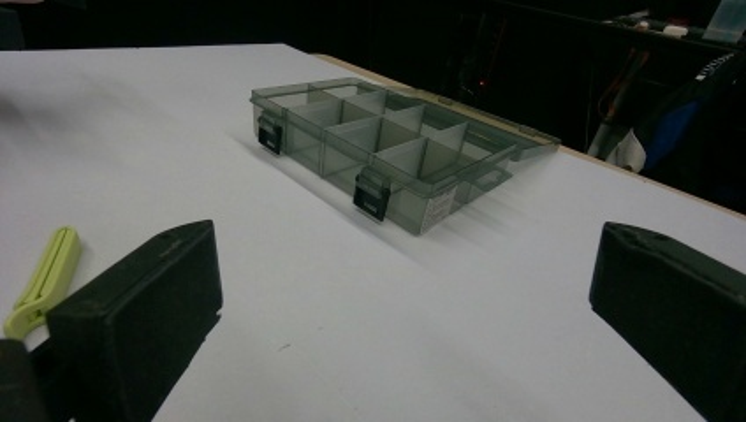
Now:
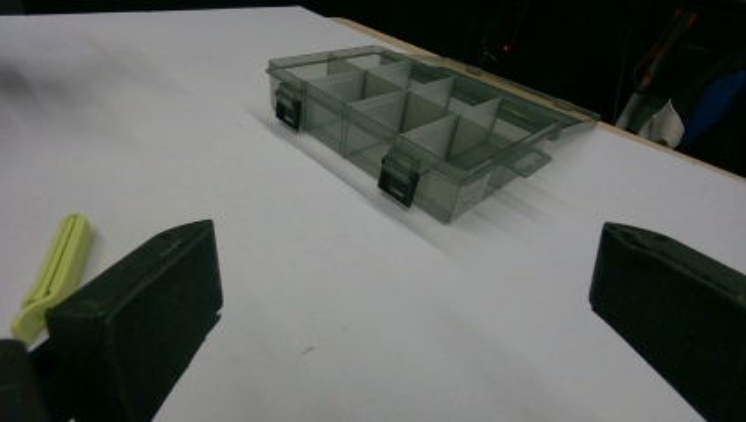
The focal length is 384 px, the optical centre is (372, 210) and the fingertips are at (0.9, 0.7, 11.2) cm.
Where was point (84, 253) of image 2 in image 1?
[73, 263]
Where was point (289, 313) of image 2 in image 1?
[268, 315]
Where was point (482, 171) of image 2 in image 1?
[447, 186]
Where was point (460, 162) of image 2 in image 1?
[429, 179]
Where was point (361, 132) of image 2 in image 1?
[338, 154]
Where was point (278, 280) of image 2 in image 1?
[258, 286]
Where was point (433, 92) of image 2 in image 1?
[405, 118]
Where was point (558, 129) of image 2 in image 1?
[519, 150]
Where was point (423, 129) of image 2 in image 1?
[393, 149]
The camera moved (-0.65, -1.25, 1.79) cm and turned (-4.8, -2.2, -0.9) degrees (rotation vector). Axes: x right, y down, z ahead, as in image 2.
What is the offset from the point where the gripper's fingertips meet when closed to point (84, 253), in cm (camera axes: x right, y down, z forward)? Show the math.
In image 1: (73, 263)
Lens distortion: small
With the camera's turn undone = (73, 263) rotated by (4.8, 2.2, 0.9) degrees = (98, 225)
Disparity in y = 225 - 253 = -28 px
Pixels from centre = 225 - 210 = 15 px
Depth = (focal length * move down - pixels from centre * move ahead) / disparity = (384 * (-1.25) - 15 * 1.79) / (-28) = (-480 - 26.85) / (-28) = -506.85 / (-28) = 18.1 cm
Right of the camera = (x - centre x) * depth / focal length = (84 - 372) * 18.1 / 384 = -13.6 cm
Down from the camera = (y - centre y) * depth / focal length = (253 - 210) * 18.1 / 384 = 2.0 cm
From the fingertips = (right, down, depth) - fingertips = (-13.6, 2.0, 18.1) - (0.9, 0.7, 11.2) = (-14.5, 1.3, 6.9) cm
Would the fingertips close on that exact spot? no
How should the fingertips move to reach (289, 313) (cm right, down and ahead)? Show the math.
In image 1: (268, 315)
Lens distortion: small
With the camera's turn undone = (268, 315) rotated by (4.8, 2.2, 0.9) degrees = (284, 279)
Disparity in y = 279 - 313 = -34 px
Pixels from centre = 279 - 210 = 69 px
Depth = (focal length * move down - pixels from centre * move ahead) / disparity = (384 * (-1.25) - 69 * 1.79) / (-34) = (-480 - 123.51) / (-34) = -603.51 / (-34) = 17.8 cm
Right of the camera = (x - centre x) * depth / focal length = (289 - 372) * 17.8 / 384 = -3.8 cm
Down from the camera = (y - centre y) * depth / focal length = (313 - 210) * 17.8 / 384 = 4.8 cm
From the fingertips = (right, down, depth) - fingertips = (-3.8, 4.8, 17.8) - (0.9, 0.7, 11.2) = (-4.7, 4.1, 6.6) cm
Would the fingertips close on that exact spot? no
